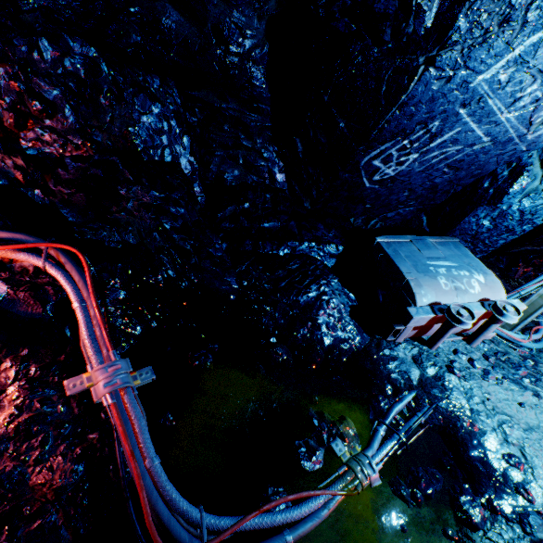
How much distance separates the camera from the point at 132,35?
260 centimetres

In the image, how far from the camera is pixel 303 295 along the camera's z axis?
3195mm

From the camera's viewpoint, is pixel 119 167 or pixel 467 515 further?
pixel 119 167

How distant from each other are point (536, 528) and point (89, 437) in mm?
3185

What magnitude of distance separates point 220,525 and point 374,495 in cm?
114

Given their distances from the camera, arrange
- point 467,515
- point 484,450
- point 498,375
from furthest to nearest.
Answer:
1. point 498,375
2. point 484,450
3. point 467,515

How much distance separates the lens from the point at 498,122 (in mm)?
2888

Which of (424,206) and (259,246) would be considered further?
(424,206)

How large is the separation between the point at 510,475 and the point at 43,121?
506cm

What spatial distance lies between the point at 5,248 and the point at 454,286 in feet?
13.8

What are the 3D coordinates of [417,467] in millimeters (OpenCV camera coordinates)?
(1162, 1563, 2371)

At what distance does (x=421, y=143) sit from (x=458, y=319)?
72.2 inches

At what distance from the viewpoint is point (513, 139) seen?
3.10 m

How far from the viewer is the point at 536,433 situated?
9.33ft

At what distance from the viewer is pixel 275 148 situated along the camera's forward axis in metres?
3.73

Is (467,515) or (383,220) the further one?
(383,220)

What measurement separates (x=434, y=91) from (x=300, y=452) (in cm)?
311

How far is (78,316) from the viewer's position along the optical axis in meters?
2.11

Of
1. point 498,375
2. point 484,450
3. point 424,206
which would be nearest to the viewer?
point 484,450

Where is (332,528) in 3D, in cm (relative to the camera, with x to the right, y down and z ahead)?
(39, 165, 190)

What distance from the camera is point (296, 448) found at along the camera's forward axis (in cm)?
224

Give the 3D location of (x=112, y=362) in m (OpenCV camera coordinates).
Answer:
(-1.09, 0.62, 2.01)

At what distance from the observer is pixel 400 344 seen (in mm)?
3386
